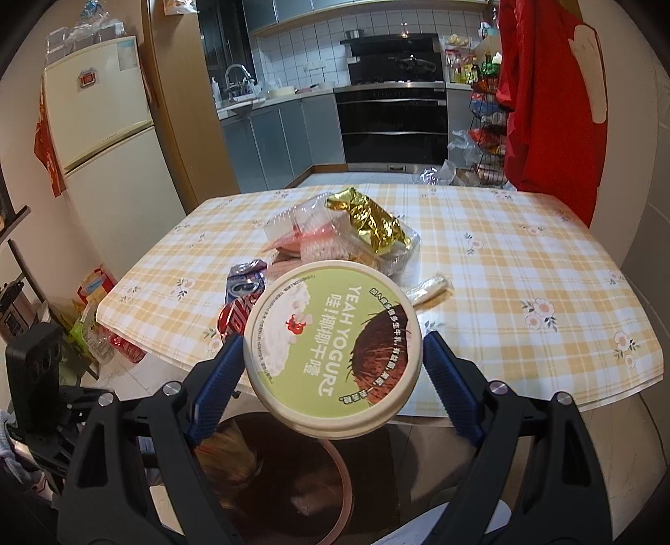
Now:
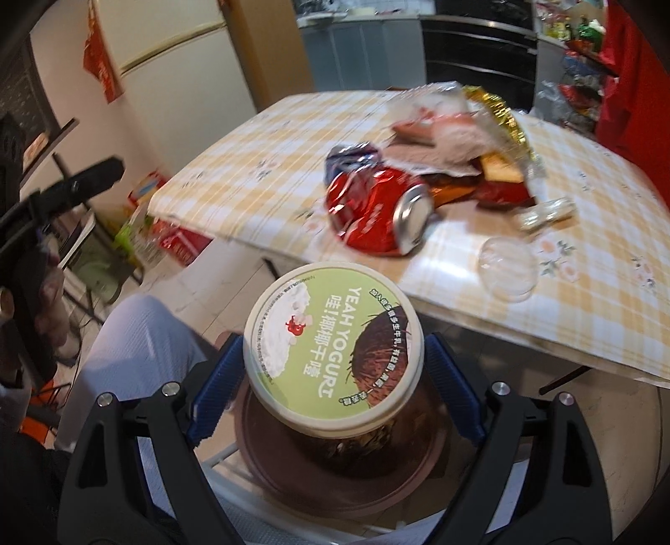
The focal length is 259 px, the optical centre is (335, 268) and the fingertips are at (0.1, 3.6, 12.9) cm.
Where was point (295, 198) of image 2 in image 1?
[204, 318]
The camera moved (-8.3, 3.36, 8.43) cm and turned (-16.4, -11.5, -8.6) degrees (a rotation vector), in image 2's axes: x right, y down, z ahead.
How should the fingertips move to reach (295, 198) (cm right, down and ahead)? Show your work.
Match in image 1: (204, 318)
Lens distortion: too large to triangulate
Depth by eye ≈ 33.3 cm
Right of the camera ≈ -5.3 cm
Down from the camera ≈ -9.4 cm
From the fingertips = (right, down, depth) − fingertips = (-5.3, -9.4, 33.3) − (0.1, 3.6, 12.9) = (-5.4, -13.0, 20.4) cm
Is that point where the fingertips would close? no
